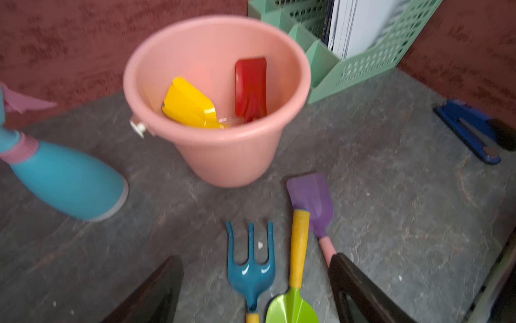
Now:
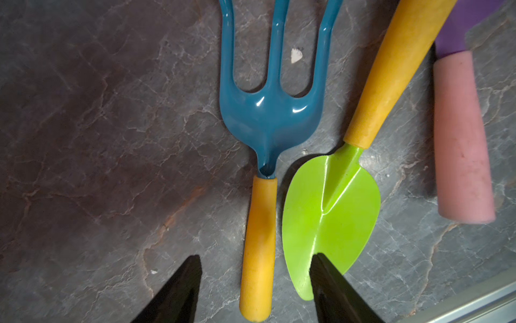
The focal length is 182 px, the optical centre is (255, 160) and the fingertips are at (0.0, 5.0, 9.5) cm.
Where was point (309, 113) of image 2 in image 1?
[269, 272]
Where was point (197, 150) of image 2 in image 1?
[215, 301]
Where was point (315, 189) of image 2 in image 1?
[281, 317]
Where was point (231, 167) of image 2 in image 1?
[233, 310]
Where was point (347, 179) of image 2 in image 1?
[297, 308]
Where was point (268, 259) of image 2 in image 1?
out of view
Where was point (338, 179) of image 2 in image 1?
[292, 308]
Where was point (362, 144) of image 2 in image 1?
[296, 286]
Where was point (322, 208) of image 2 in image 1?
out of view
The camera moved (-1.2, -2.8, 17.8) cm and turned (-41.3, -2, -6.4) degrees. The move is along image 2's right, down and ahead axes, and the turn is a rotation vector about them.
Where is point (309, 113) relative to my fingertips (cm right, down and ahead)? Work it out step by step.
Same point in image 1: (269, 272)
Lens distortion: small
Without the rotation = (269, 272) rotated by (41.3, 2, 6.4) degrees = (269, 130)
Disparity in x = 269 − 309 = -40 px
Pixels from centre = 269 − 255 = 14 px
Depth = (focal length × move right − pixels from centre × move ahead) / disparity = (182 × (-1.2) − 14 × 17.8) / (-40) = (-218.4 − 249.2) / (-40) = -467.6 / (-40) = 11.7 cm
Right of the camera ≈ 3.4 cm
Down from the camera ≈ -2.8 cm
Offset = (right, down, depth) − fingertips = (3.4, -2.8, 11.7) − (0.0, 5.0, 9.5) = (3.4, -7.8, 2.2) cm
If I closed now, would that point be between the fingertips? no
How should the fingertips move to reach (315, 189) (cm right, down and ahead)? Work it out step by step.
Same point in image 1: (281, 317)
Lens distortion: small
Without the rotation = (281, 317) rotated by (41.3, 2, 6.4) degrees = (274, 160)
Disparity in x = 274 − 315 = -41 px
Pixels from centre = 274 − 255 = 19 px
Depth = (focal length × move right − pixels from centre × move ahead) / disparity = (182 × (-1.2) − 19 × 17.8) / (-41) = (-218.4 − 338.2) / (-41) = -556.6 / (-41) = 13.6 cm
Right of the camera = (x − centre x) × depth / focal length = (315 − 255) × 13.6 / 182 = 4.5 cm
Down from the camera = (y − centre y) × depth / focal length = (189 − 160) × 13.6 / 182 = 2.2 cm
Offset = (right, down, depth) − fingertips = (4.5, 2.2, 13.6) − (0.0, 5.0, 9.5) = (4.5, -2.8, 4.1) cm
If I closed now, would that point be between the fingertips? no
